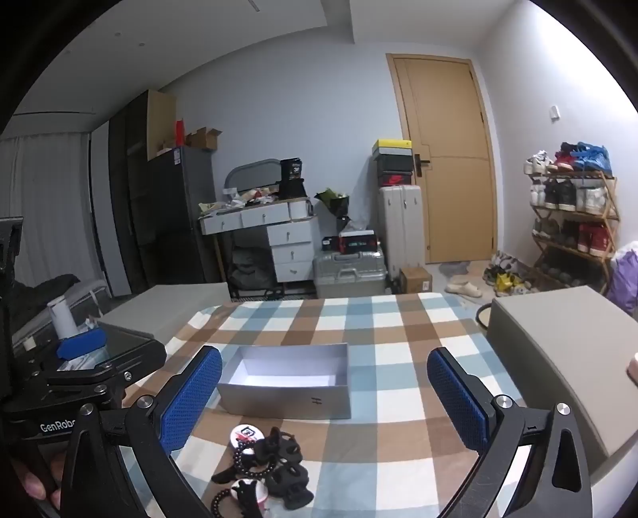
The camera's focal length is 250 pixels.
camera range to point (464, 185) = 1.92 metres.
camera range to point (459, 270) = 1.93 metres.
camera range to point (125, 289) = 2.31 metres.
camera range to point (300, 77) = 1.76 metres.
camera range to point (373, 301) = 0.64 metres.
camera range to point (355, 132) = 1.91 metres.
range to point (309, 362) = 0.37 metres.
